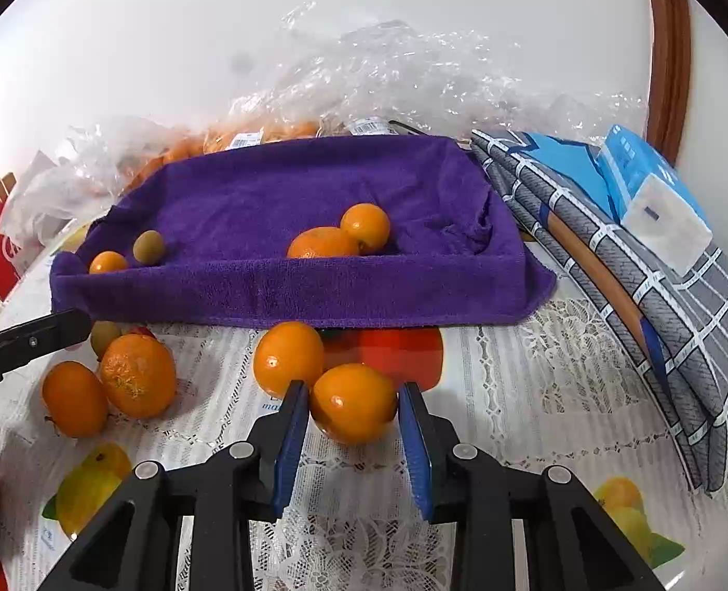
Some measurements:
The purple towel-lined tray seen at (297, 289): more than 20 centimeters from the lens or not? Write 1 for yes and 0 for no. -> 0
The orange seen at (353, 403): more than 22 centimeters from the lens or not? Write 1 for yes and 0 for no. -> 0
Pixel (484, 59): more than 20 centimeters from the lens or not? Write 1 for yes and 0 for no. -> 1
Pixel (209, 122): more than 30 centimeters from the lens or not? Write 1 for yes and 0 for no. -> 1
